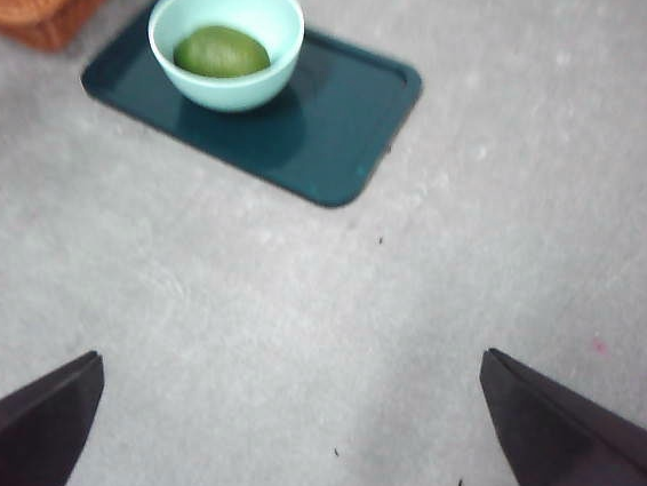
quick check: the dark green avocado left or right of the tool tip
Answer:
left
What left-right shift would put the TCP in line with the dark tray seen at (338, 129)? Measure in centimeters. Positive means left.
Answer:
-3.9
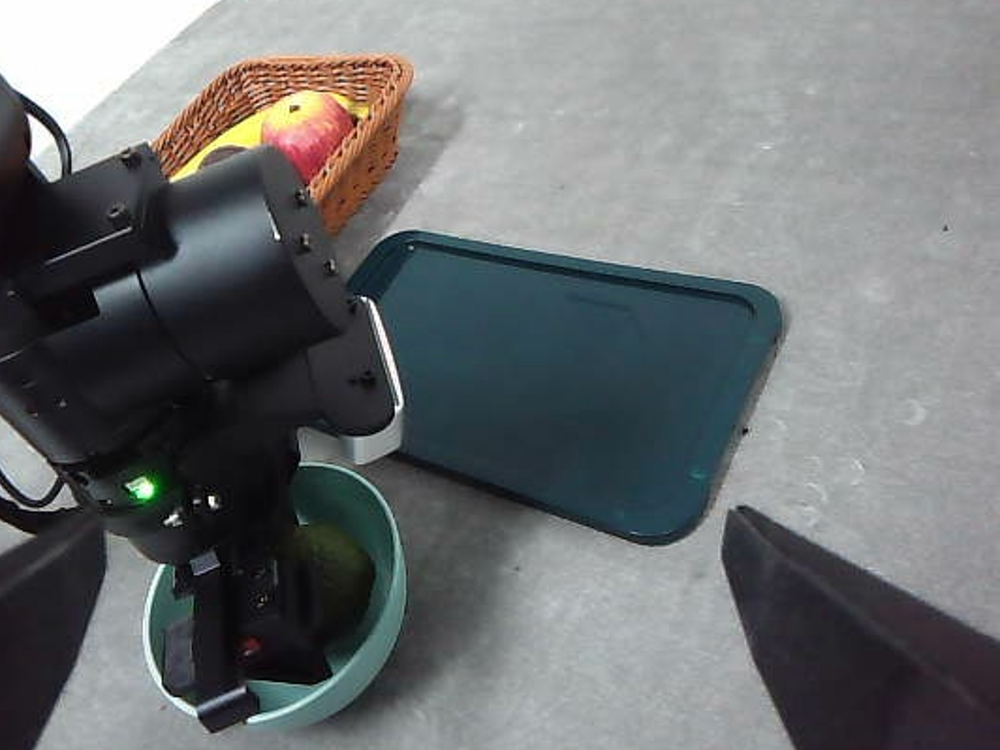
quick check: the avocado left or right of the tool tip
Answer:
left
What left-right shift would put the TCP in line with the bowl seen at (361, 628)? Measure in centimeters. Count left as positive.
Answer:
+2.3
